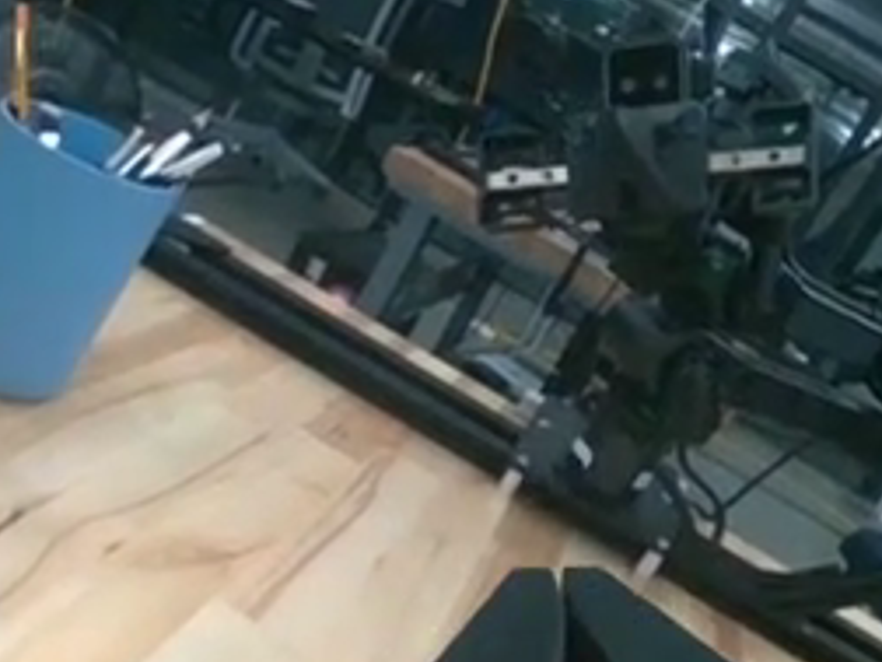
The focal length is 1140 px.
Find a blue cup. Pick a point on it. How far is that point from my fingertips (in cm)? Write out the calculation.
Where the fingertips would meet: pixel (577, 622), depth ≈ 11.0 cm
Blue cup: pixel (64, 222), depth ≈ 48.7 cm
Forward = object depth − fingertip depth = 48.7 − 11.0 = 37.7 cm
Right of the fingertips ≈ -18.5 cm
Down from the fingertips ≈ -10.6 cm
Distance = √(forward² + right² + down²) = √(37.7² + (-18.5)² + (-10.6)²) = 43.3 cm
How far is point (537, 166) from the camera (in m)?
0.637
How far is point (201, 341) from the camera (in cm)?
71.9
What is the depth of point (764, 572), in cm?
76.2
